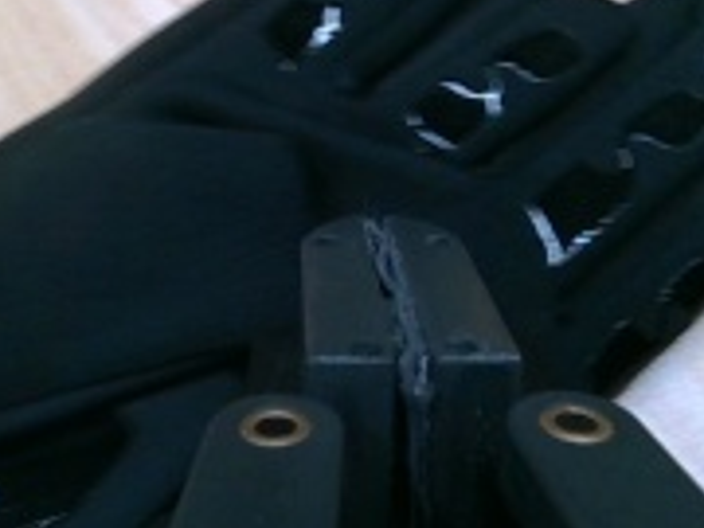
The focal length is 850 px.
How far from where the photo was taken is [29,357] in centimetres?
11.9

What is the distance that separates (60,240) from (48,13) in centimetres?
6.2

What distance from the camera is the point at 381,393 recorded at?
7.5 centimetres

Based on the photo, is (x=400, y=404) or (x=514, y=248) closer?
(x=400, y=404)

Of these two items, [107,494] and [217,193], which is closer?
[107,494]

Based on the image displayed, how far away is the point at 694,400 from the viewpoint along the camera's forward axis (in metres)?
0.132

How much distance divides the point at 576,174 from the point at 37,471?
0.291ft

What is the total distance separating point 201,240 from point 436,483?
6.6cm

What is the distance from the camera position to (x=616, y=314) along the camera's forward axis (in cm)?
11.7

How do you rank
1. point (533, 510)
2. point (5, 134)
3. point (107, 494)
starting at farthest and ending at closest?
point (5, 134) → point (107, 494) → point (533, 510)

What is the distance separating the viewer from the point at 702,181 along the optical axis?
5.18 inches

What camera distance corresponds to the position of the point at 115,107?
14.7 cm

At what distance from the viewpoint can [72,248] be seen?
0.417ft

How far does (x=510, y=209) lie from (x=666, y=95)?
0.036 m

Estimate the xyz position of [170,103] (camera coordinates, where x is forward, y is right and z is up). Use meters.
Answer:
(0.147, -0.032, 0.028)

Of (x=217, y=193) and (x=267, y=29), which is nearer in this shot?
(x=217, y=193)

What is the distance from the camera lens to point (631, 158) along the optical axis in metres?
0.132

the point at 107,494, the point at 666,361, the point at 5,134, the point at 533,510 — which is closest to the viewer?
the point at 533,510

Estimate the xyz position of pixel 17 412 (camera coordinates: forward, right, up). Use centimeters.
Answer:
(11.5, -4.6, -2.0)

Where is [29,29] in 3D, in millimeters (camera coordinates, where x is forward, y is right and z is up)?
(164, -64, 47)

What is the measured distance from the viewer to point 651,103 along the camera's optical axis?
14.0cm

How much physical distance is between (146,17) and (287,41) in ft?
0.099
